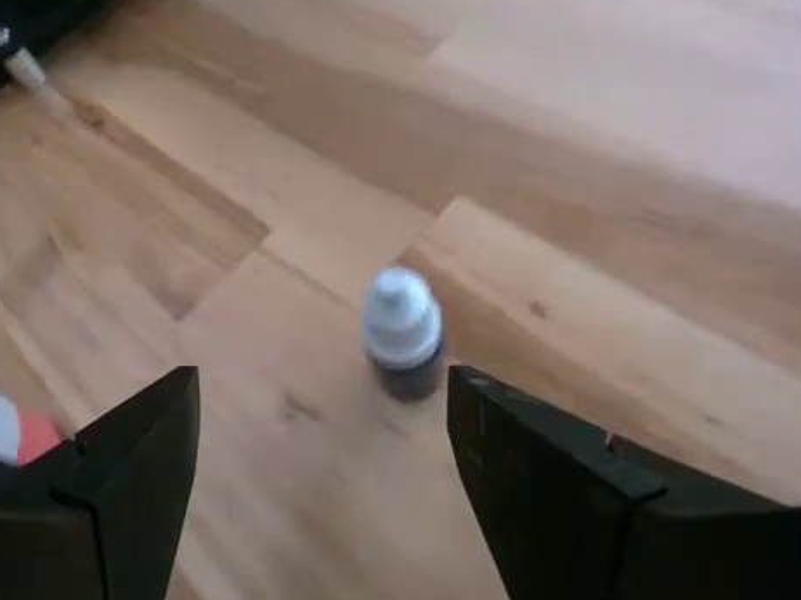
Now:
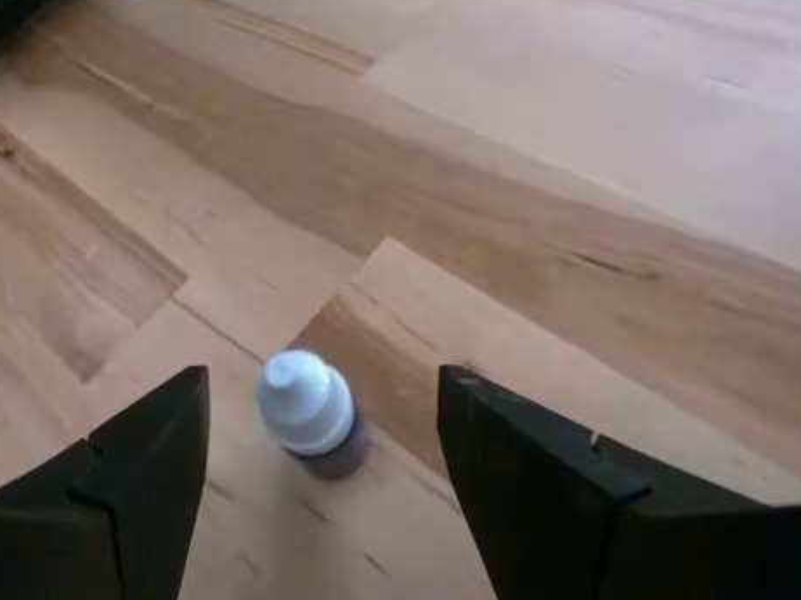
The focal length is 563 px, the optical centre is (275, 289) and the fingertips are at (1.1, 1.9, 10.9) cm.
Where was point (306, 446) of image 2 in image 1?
[397, 357]
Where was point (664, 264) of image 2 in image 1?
[717, 221]
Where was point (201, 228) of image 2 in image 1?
[282, 188]
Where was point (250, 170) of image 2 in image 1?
[327, 138]
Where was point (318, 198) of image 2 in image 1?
[391, 162]
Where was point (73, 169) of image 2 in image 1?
[159, 136]
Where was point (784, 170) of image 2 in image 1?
out of view
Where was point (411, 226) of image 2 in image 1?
[480, 186]
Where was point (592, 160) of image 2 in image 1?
[649, 129]
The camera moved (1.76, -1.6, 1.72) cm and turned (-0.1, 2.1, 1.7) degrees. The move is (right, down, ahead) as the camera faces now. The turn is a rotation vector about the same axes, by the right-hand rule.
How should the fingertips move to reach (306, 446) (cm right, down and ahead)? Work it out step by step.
Match in image 1: (397, 357)
Lens distortion: small
With the camera's turn undone = (397, 357) rotated by (0.1, -2.1, -1.7) degrees = (377, 352)
Parallax in y = 352 - 446 = -94 px
Pixels from centre = 352 - 289 = 63 px
Depth = (focal length * move down - pixels from centre * move ahead) / parallax = (563 * (-1.6) - 63 * 1.72) / (-94) = (-900.8 - 108.36) / (-94) = -1009.16 / (-94) = 10.7 cm
Right of the camera = (x - centre x) * depth / focal length = (306 - 275) * 10.7 / 563 = 0.6 cm
Down from the camera = (y - centre y) * depth / focal length = (446 - 289) * 10.7 / 563 = 3.0 cm
Offset = (right, down, depth) - fingertips = (0.6, 3.0, 10.7) - (1.1, 1.9, 10.9) = (-0.5, 1.1, -0.2) cm
Between the fingers? yes
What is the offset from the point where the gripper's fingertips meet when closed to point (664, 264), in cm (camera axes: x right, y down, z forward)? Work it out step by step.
Match in image 1: (717, 221)
Lens distortion: small
With the camera's turn undone = (717, 221) rotated by (0.1, -2.1, -1.7) degrees = (683, 209)
Parallax in y = 209 - 264 = -55 px
Pixels from centre = 209 - 289 = -80 px
Depth = (focal length * move down - pixels from centre * move ahead) / parallax = (563 * (-1.6) - (-80) * 1.72) / (-55) = (-900.8 - (-137.6)) / (-55) = -763.2 / (-55) = 13.9 cm
Right of the camera = (x - centre x) * depth / focal length = (664 - 275) * 13.9 / 563 = 9.6 cm
Down from the camera = (y - centre y) * depth / focal length = (264 - 289) * 13.9 / 563 = -0.6 cm
Offset = (right, down, depth) - fingertips = (9.6, -0.6, 13.9) - (1.1, 1.9, 10.9) = (8.5, -2.5, 3.0) cm
Between the fingers? no
